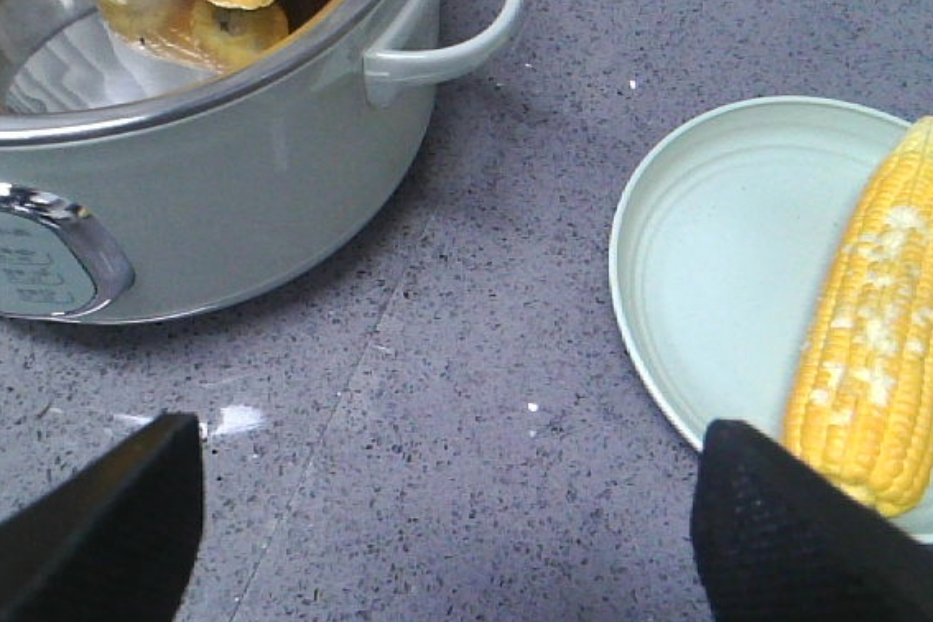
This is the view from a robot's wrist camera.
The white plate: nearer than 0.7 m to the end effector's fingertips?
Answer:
yes
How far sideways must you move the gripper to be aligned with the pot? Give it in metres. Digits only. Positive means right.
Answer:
-0.096
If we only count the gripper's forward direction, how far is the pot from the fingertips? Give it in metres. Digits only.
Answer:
0.127
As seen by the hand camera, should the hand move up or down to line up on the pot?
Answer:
up
